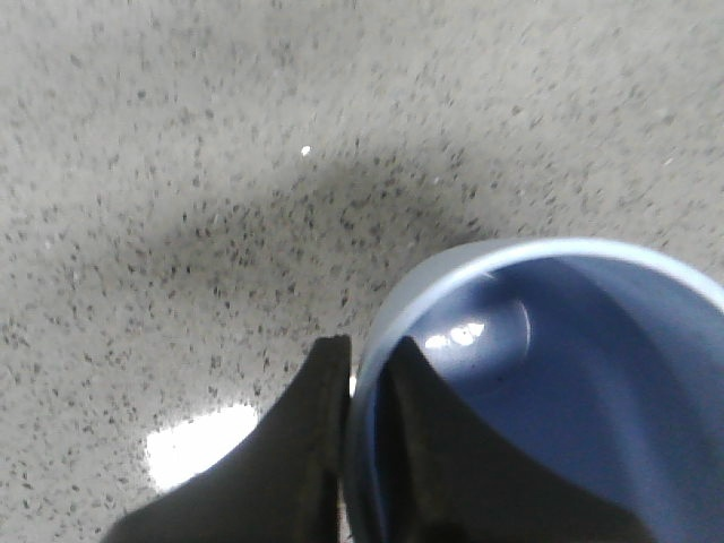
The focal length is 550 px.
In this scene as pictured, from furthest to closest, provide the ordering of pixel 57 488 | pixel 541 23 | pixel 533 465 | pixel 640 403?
pixel 541 23 → pixel 57 488 → pixel 640 403 → pixel 533 465

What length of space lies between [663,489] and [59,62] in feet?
0.752

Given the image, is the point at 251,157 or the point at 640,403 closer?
the point at 640,403

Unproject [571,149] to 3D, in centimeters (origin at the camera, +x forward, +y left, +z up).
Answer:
(22.3, -8.3, 3.9)

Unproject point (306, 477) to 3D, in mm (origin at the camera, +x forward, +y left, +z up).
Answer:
(68, 7, -28)

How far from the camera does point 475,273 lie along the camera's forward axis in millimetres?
111

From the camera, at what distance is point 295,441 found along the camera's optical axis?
7.8 cm

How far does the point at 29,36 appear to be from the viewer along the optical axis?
0.654ft

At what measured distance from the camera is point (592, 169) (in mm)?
223

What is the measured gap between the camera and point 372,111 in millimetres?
214

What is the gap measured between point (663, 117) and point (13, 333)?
10.26 inches

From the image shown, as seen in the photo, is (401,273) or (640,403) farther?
(401,273)

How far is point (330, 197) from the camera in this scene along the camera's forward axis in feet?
0.694

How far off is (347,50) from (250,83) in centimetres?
3.9

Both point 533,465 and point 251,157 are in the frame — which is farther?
point 251,157

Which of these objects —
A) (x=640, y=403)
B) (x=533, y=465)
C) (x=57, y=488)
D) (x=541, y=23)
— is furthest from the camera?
(x=541, y=23)

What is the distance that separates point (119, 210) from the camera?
20.2 centimetres

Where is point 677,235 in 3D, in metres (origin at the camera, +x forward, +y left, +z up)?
(0.226, -0.127, 0.004)

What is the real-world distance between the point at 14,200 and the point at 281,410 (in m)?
0.161

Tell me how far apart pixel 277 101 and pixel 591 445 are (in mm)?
156

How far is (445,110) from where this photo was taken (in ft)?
0.712

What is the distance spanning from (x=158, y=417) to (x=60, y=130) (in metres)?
0.109

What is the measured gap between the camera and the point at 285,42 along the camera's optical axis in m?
0.210
